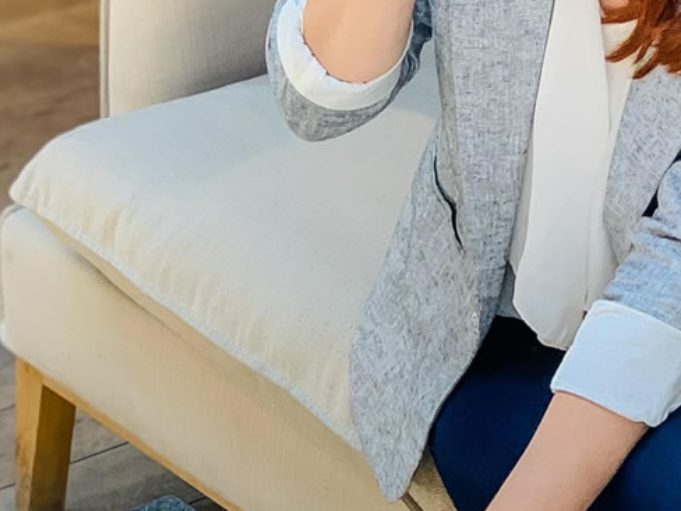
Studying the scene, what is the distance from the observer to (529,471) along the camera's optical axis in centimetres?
137

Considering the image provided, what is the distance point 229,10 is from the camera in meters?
2.06

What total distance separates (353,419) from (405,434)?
0.28ft

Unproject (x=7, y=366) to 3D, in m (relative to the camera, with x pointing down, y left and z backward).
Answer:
(0.12, 0.36, -2.45)

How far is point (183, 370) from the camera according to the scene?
6.17 feet

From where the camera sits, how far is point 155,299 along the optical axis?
1.85 m

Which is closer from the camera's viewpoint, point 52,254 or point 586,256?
point 586,256

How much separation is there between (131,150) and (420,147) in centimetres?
25

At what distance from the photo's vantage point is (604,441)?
4.47 feet

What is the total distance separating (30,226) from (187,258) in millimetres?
255

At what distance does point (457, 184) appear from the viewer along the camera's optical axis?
1564 millimetres

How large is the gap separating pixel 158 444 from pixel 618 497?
0.65 meters

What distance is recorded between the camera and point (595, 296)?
1.54 m

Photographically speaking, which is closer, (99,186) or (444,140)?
(444,140)

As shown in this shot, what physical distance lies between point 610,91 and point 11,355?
112cm

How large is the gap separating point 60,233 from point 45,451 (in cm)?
26

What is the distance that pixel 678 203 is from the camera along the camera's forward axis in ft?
4.74

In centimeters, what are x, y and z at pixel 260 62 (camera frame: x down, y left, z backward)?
(-18, 8, -212)

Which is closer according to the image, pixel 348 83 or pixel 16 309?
pixel 348 83

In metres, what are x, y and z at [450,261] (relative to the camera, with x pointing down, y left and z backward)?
(0.00, -0.08, -1.57)

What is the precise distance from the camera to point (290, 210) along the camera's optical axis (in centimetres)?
185
